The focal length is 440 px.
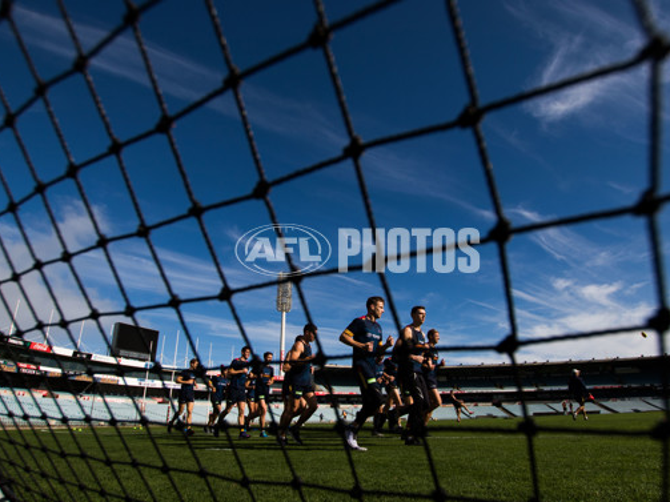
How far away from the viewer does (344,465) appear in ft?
12.9

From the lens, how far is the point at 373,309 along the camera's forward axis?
4.69 m

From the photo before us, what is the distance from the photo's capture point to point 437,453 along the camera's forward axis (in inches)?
185

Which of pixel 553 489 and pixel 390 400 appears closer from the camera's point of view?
pixel 553 489

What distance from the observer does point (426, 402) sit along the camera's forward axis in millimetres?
4865

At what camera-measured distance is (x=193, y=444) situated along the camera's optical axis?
21.3 feet

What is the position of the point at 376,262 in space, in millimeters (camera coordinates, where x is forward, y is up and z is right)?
(1665, -47, 161)

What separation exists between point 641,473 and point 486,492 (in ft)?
4.64

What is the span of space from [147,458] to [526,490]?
13.8 ft

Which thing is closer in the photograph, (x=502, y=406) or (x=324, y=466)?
(x=324, y=466)

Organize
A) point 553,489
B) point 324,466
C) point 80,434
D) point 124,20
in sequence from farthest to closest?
point 80,434
point 324,466
point 553,489
point 124,20

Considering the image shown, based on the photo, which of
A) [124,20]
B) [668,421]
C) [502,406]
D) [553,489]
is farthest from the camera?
[502,406]

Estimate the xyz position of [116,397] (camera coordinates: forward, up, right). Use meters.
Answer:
(28.95, -9.44, -14.00)

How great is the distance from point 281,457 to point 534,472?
12.9 ft

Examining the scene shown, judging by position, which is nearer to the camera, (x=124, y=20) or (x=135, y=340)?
(x=124, y=20)

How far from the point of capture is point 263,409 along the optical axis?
763 centimetres

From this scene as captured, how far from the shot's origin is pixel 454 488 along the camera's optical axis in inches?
113

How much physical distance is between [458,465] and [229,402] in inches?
191

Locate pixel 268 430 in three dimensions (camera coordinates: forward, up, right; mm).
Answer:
(8532, -3484, -1273)

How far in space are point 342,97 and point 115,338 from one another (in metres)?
27.4

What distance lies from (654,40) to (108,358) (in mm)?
34228

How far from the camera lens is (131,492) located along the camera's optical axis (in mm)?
3156

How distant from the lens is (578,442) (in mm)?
5405
